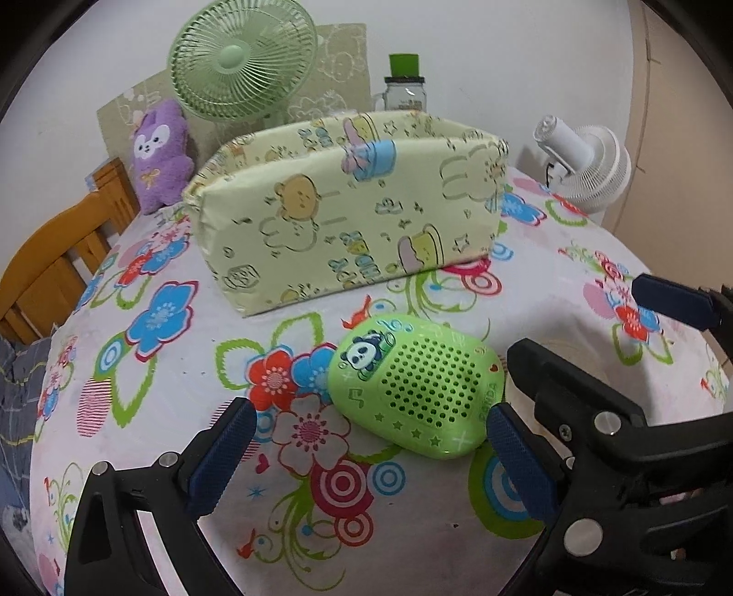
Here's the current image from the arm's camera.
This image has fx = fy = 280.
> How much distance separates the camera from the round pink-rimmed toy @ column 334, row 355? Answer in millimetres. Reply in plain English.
This photo doesn't show any round pink-rimmed toy.
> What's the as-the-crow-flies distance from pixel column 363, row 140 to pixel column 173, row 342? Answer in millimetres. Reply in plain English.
Straight-line distance, pixel column 363, row 140 to pixel column 173, row 342: 251 mm.
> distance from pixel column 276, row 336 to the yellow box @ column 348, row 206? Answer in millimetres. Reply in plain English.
In the real scene, pixel column 276, row 336 and the yellow box @ column 348, row 206 are separated by 92 mm, point to point.
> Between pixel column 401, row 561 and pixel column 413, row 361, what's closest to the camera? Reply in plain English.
Weighing pixel column 401, row 561 against pixel column 413, row 361 for camera distance, the nearer is pixel column 401, row 561.
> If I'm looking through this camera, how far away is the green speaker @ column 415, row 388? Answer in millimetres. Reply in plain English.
From the lens, the green speaker @ column 415, row 388 is about 134 mm away.
